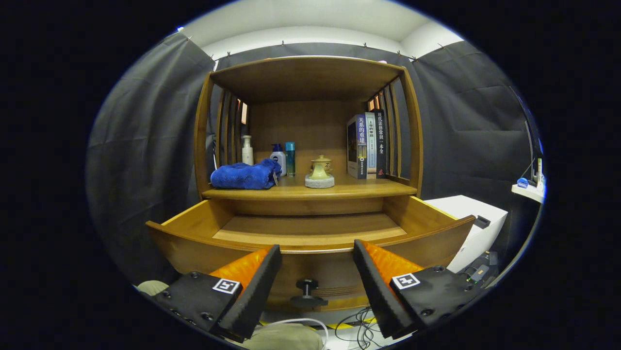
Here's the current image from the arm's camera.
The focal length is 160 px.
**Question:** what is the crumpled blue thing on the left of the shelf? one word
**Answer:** towel

**Question:** depth of the point at [267, 136]
(in centimeters)
**Answer:** 61.5 centimetres.

**Question:** I'm trying to tell which is farther from the camera, the point at [397, 213] or the point at [356, 148].
**Answer:** The point at [356, 148].

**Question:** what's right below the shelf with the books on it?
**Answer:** an open, empty drawer

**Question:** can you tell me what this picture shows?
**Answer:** a gripper with two orange and black fingers faces a wooden cabinet with an open empty drawer, and its shelf holds a blue towel, some bottles, a small ornate object and a few books.

**Question:** Could you estimate how far the point at [449, 156] is from the camera (centimeters)?
**Answer:** 81.2 centimetres.

**Question:** Say the depth of the slatted wooden cabinet located at [310, 121]. (in centimeters)
**Answer:** 60.6 centimetres.

